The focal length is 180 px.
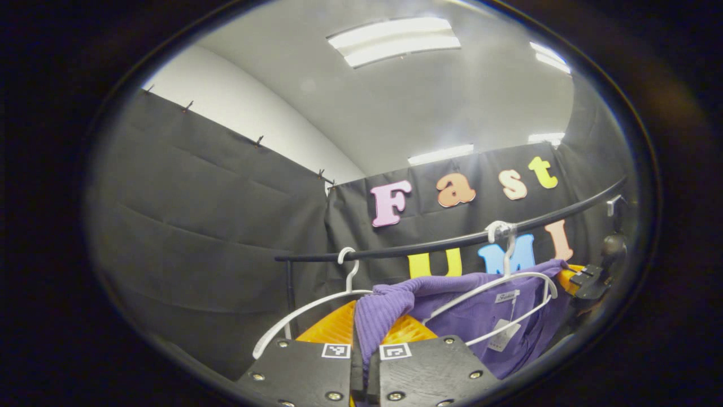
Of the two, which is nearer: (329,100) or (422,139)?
(329,100)

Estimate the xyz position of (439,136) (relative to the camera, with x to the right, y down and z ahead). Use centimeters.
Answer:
(121.3, -118.5, 240.3)

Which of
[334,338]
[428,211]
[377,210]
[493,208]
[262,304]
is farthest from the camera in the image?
[377,210]

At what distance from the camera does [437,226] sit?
0.91 m

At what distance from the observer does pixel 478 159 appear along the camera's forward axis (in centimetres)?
97.4

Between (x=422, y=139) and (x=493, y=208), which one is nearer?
(x=493, y=208)

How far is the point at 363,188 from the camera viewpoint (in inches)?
51.12

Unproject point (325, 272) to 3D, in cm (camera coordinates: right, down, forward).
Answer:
(-22.3, 48.1, 104.9)

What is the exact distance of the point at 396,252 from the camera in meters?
0.27

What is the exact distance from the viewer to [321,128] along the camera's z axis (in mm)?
2430

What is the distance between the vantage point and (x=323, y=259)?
0.33m

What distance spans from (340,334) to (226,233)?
85.2 centimetres

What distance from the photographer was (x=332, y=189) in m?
1.44

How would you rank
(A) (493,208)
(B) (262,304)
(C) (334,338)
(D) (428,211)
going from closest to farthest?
(C) (334,338) → (B) (262,304) → (A) (493,208) → (D) (428,211)

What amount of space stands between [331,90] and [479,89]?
1.89m

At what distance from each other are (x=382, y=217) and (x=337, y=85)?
190.4 cm

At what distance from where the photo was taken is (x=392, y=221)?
106.0cm

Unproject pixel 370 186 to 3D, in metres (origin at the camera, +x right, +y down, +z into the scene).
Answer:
(0.073, -0.144, 1.277)

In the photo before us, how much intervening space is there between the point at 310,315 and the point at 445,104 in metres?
2.78

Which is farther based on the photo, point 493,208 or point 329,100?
point 329,100

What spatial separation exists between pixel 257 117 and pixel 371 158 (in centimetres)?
206.3

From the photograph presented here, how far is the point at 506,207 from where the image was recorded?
0.74m

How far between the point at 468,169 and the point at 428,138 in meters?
1.79
